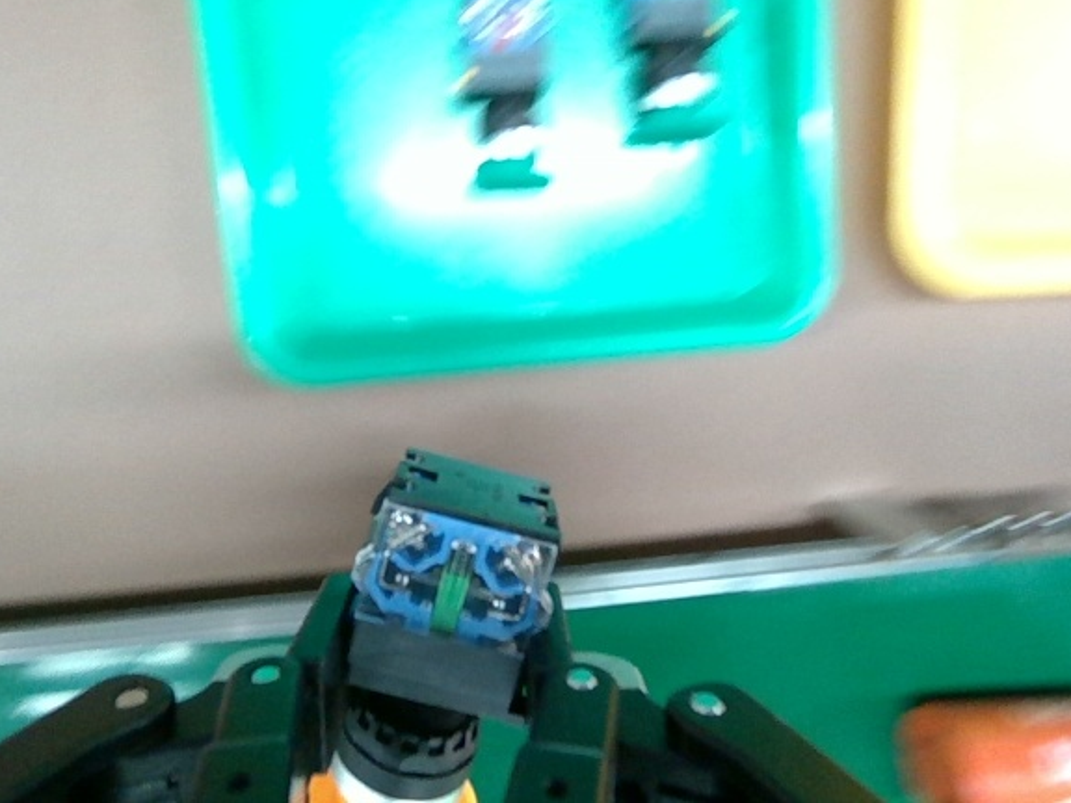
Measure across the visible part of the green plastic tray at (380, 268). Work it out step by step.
Physical size ≈ 25.4 cm
Opposite edges: (215, 148), (832, 130)
Apparent size = √((832 - 215)² + (148 - 130)²) = 617 px
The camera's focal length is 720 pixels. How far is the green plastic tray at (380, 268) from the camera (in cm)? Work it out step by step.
Distance = focal length × physical size / apparent size = 720 × 25.4 / 617 = 29.6 cm
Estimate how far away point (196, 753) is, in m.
0.10
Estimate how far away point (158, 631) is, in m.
0.29
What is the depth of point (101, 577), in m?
0.34
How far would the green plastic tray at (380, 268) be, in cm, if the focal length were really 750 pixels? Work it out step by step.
Distance = focal length × physical size / apparent size = 750 × 25.4 / 617 = 30.9 cm
